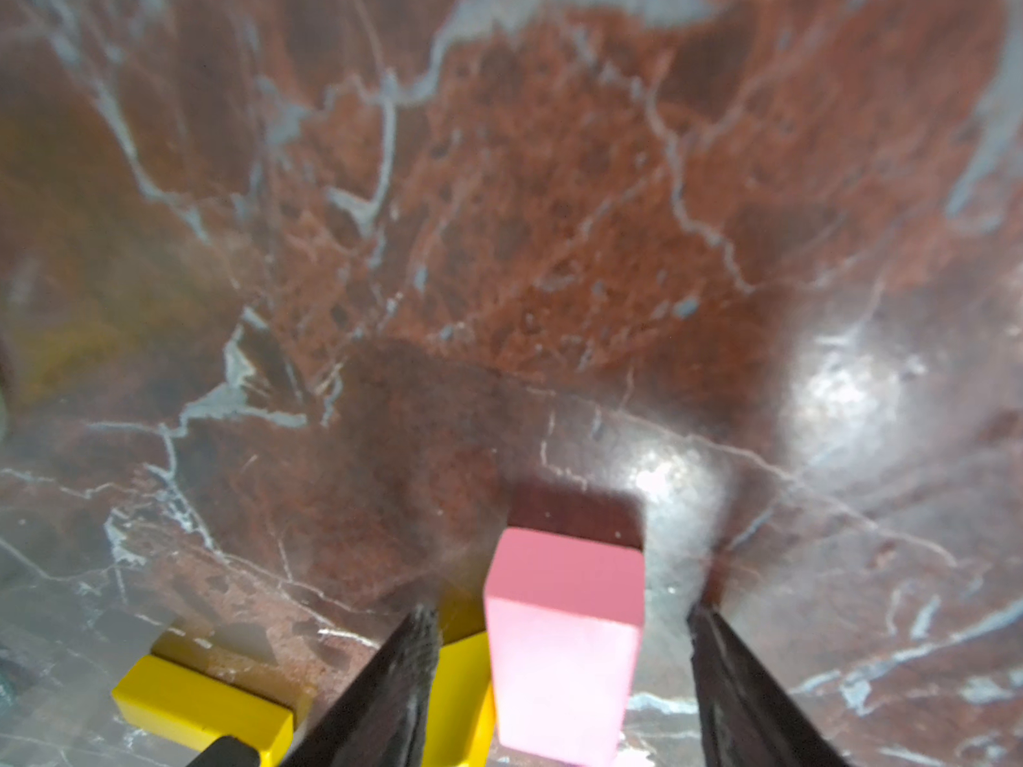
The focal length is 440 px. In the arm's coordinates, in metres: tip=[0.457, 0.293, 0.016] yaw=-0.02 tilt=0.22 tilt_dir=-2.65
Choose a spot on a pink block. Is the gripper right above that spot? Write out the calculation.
Pink block: pixel (563, 590)
Spot straight below the gripper: (564, 627)
Gap right in the picture ≈ 0.001 m
Gap up in the picture ≈ 0.019 m
Picture right, in the arm's axes = (cos(yaw), sin(yaw)) = (cos(-0.02), sin(-0.02)) = (1.000, -0.020)
Picture up, in the arm's axes = (-sin(yaw), cos(yaw)) = (0.020, 1.000)
Move = gap right × picture right + gap up × picture up = 0.001 × (1.000, -0.020) + 0.019 × (0.020, 1.000) = (0.001, 0.019) m
Target = tip + move = (0.457, 0.293) + (0.001, 0.019) = (0.458, 0.312) m
Length of the move = √(0.001² + 0.019²) = 0.019 m
Lined up (within 0.02 m)? 0.019 < 0.02, so yes
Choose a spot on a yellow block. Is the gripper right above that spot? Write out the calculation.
Yellow block: pixel (170, 700)
Spot straight below the gripper: (564, 627)
Gap right in the picture ≈ -0.144 m
Gap up in the picture ≈ -0.085 m
Picture right, in the arm's axes = (cos(yaw), sin(yaw)) = (cos(-0.02), sin(-0.02)) = (1.000, -0.020)
Picture up, in the arm's axes = (-sin(yaw), cos(yaw)) = (0.020, 1.000)
Move = gap right × picture right + gap up × picture up = -0.144 × (1.000, -0.020) + (-0.085) × (0.020, 1.000) = (-0.146, -0.082) m
Target = tip + move = (0.457, 0.293) + (-0.146, -0.082) = (0.311, 0.211) m
Length of the move = √((-0.146)² + (-0.082)²) = 0.167 m
Lined up (within 0.02 m)? 0.167 ≥ 0.02, so no
